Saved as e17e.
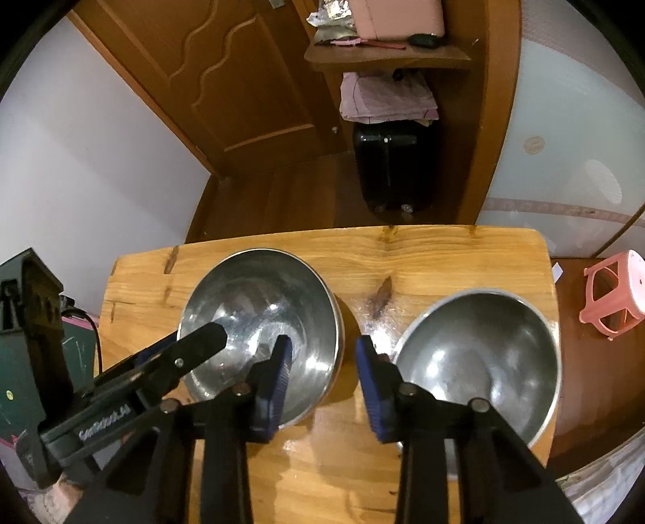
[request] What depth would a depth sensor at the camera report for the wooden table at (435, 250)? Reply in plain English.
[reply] In this image, the depth of the wooden table at (435, 250) is roughly 8 inches.
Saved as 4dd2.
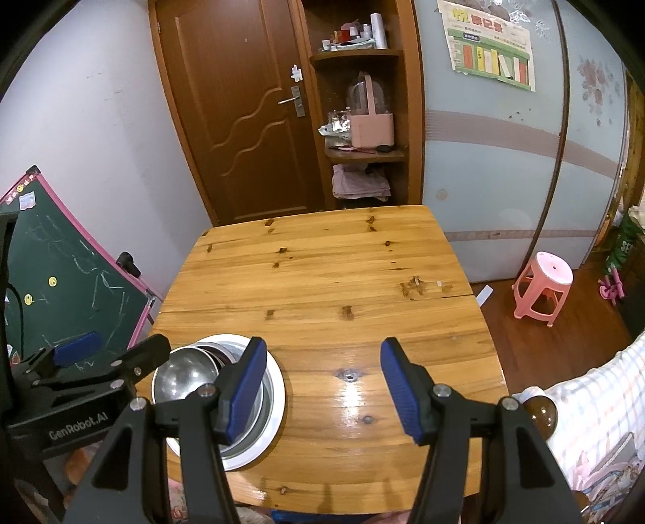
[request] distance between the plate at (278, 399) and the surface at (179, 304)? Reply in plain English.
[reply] The real-world distance between the plate at (278, 399) and the surface at (179, 304) is approximately 13 inches.
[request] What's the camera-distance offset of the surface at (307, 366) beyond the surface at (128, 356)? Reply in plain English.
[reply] The distance from the camera to the surface at (307, 366) exceeds that to the surface at (128, 356) by 10 inches.
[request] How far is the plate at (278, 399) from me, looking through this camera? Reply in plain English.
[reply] The camera sees the plate at (278, 399) at a depth of 12 inches.
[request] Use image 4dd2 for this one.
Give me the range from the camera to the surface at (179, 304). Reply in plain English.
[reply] Judging by eye, the surface at (179, 304) is 19 inches from the camera.
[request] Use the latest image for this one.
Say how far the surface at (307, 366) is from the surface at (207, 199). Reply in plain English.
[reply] Between the surface at (307, 366) and the surface at (207, 199), the distance is 64 inches.
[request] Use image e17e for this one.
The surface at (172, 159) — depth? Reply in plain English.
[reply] Seen from the camera, the surface at (172, 159) lies at a depth of 41 inches.
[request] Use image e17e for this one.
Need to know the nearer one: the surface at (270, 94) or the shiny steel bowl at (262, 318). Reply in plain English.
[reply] Of the surface at (270, 94) and the shiny steel bowl at (262, 318), the lower depth value goes to the shiny steel bowl at (262, 318).
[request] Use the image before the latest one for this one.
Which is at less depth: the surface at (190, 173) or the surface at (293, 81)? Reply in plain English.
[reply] Of the surface at (190, 173) and the surface at (293, 81), the camera is closer to the surface at (293, 81).
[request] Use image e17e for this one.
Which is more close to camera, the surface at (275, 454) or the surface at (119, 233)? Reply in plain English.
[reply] When the surface at (275, 454) and the surface at (119, 233) are compared by distance to the camera, the closer is the surface at (275, 454).
